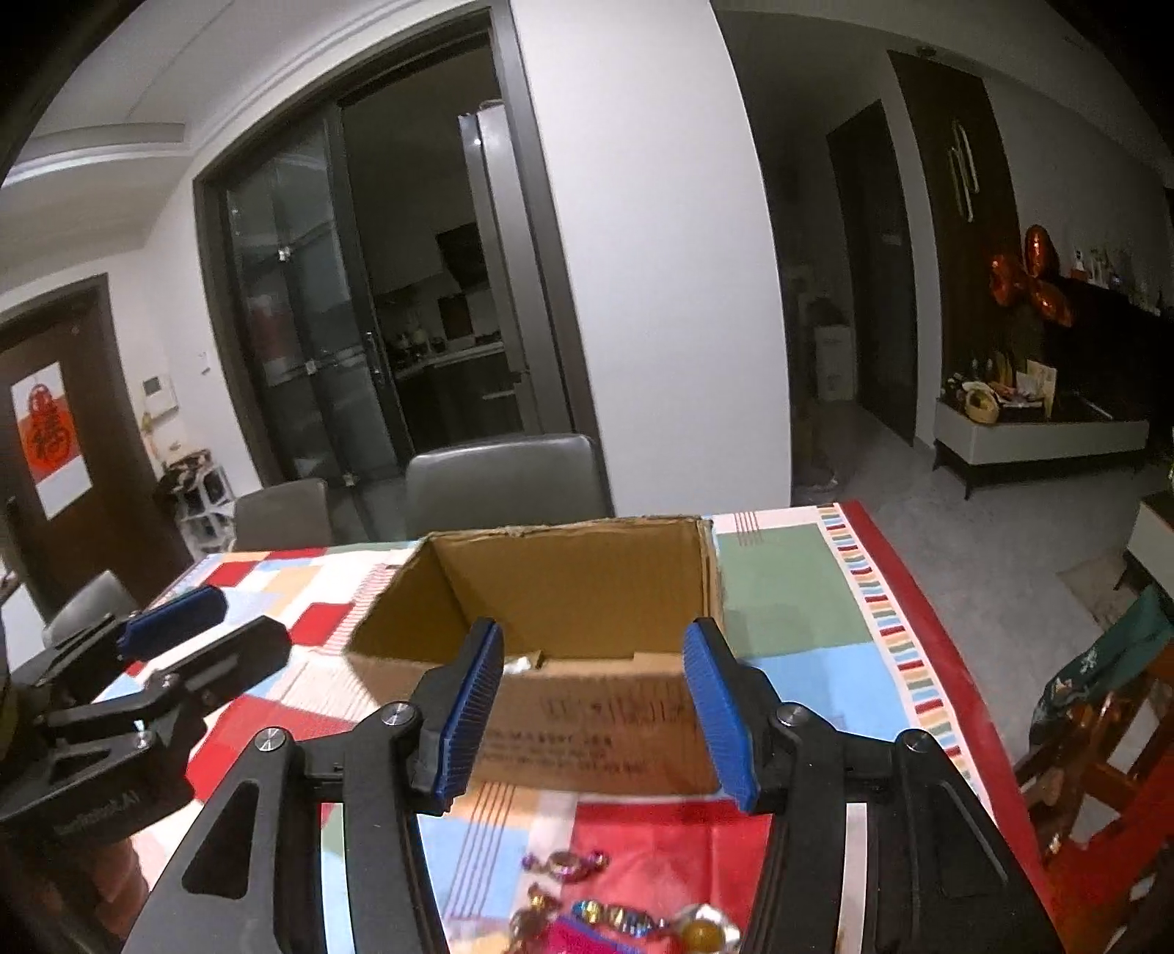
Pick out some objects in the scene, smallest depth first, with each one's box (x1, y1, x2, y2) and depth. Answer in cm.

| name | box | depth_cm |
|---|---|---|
| wrapped candy | [522, 850, 609, 884] | 22.4 |
| cardboard box | [346, 517, 721, 795] | 37.0 |
| gray chair | [406, 434, 610, 537] | 70.4 |
| gray chair | [234, 478, 335, 551] | 80.3 |

